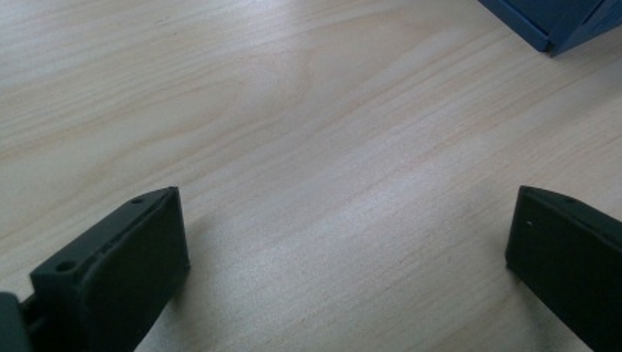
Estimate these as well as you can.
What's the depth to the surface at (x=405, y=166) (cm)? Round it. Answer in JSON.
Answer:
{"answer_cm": 11}
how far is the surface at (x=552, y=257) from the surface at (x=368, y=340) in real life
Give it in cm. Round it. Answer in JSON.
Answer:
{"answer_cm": 5}
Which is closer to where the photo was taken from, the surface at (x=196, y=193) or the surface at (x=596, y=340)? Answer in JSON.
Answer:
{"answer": "surface at (x=596, y=340)"}
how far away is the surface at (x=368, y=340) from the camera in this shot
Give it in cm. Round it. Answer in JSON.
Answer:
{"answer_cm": 9}
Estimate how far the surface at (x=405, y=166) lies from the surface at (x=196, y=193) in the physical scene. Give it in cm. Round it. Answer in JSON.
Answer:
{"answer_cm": 7}
